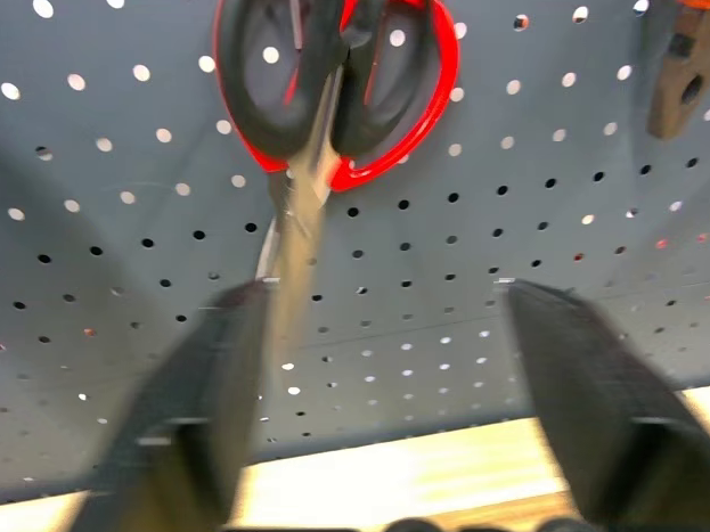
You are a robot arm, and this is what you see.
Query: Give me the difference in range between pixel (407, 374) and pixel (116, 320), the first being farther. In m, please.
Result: Depth difference is 0.059 meters.
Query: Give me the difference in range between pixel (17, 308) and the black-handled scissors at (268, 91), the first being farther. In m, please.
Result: Depth difference is 0.052 meters.
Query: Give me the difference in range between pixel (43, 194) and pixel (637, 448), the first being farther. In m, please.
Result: Depth difference is 0.137 meters.
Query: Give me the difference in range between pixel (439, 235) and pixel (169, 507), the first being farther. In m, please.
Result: Depth difference is 0.178 meters.
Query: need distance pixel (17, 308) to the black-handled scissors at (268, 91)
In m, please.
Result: The distance is about 0.181 meters.
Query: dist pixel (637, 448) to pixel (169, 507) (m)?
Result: ~0.069 meters
